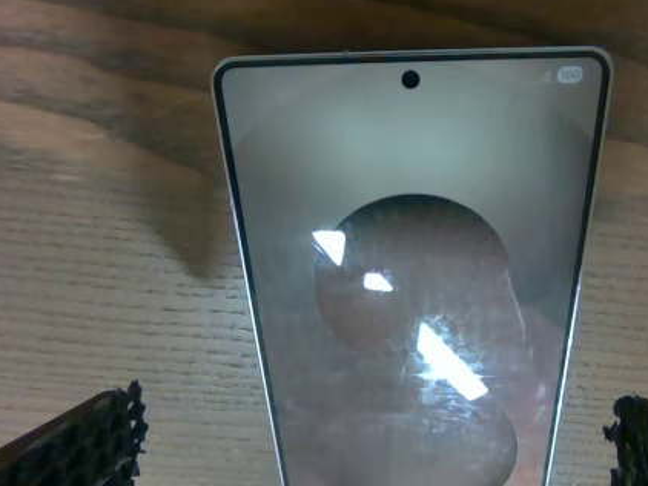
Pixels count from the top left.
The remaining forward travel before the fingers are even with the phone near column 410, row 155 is 0.032m.
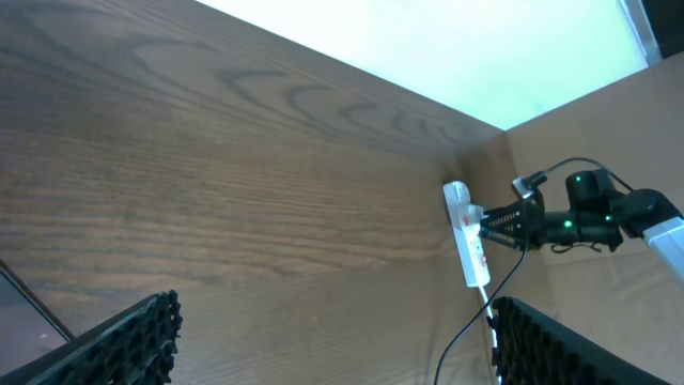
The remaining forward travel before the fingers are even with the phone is 0.106m.
